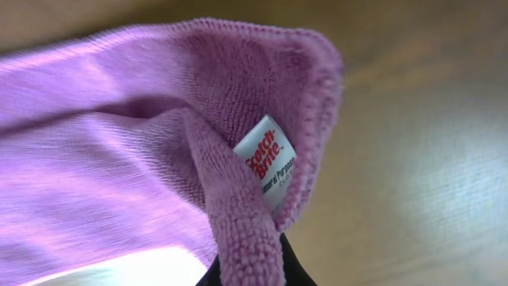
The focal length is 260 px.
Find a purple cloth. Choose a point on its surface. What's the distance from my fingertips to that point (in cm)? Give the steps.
Where the fingertips would meet: at (251, 236), depth ≈ 9.5 cm
Purple cloth: at (132, 103), depth ≈ 14.1 cm
Forward = object depth − fingertip depth = 14.1 − 9.5 = 4.6 cm
Right of the fingertips ≈ -6.5 cm
Down from the fingertips ≈ -5.6 cm
Straight-line distance = √(forward² + right² + down²) = √(4.6² + (-6.5)² + (-5.6)²) = 9.7 cm
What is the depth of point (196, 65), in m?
0.14
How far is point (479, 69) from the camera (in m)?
0.18
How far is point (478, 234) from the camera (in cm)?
22.3
